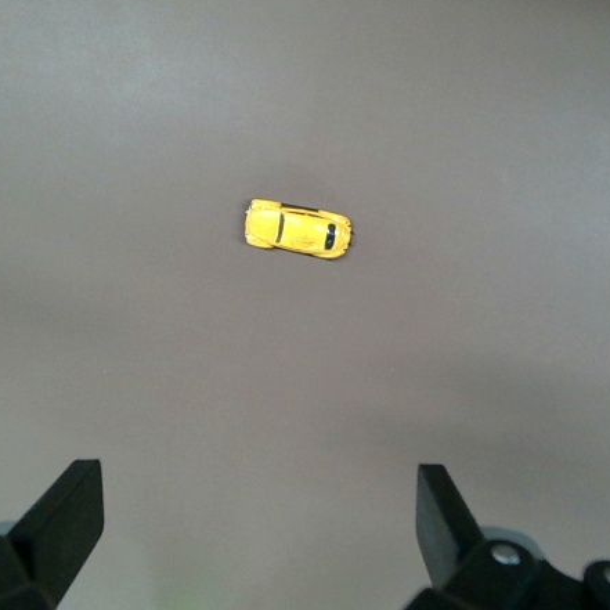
**Question:** For my lab report, what is the width of the yellow beetle car located at (296,228) in mm?
**Answer:** roughly 46 millimeters

**Question:** Need to know how long the yellow beetle car located at (296,228) is before moving on. (in mm)
**Answer:** roughly 109 millimeters

